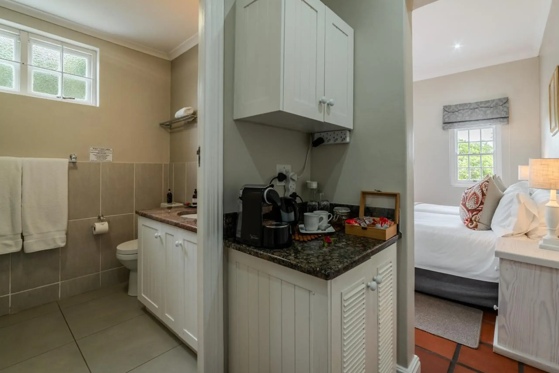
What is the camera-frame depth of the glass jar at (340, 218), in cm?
156.6
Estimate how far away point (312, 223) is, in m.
1.321
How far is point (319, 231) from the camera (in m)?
1.345
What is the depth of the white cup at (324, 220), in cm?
135.8
